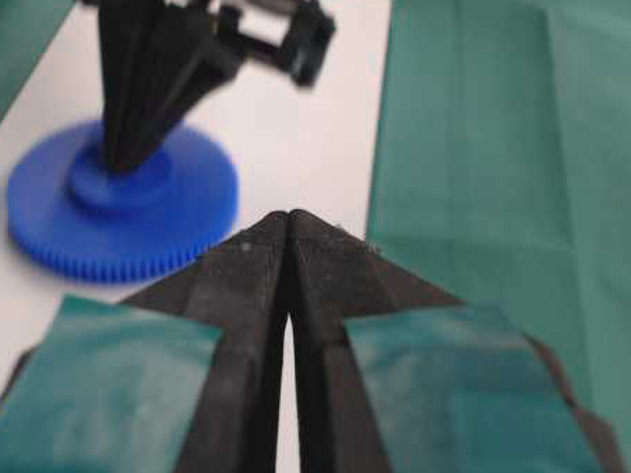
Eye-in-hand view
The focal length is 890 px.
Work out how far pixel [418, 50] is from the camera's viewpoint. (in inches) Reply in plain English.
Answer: The camera is 23.6 inches from pixel [418, 50].
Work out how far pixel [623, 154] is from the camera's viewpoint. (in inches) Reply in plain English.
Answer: The camera is 20.9 inches from pixel [623, 154].
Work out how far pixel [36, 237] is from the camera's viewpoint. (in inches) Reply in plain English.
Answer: The camera is 16.6 inches from pixel [36, 237].
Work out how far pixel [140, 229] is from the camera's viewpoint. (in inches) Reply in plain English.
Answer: The camera is 16.8 inches from pixel [140, 229].
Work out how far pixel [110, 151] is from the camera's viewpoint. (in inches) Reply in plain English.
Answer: The camera is 16.8 inches from pixel [110, 151].
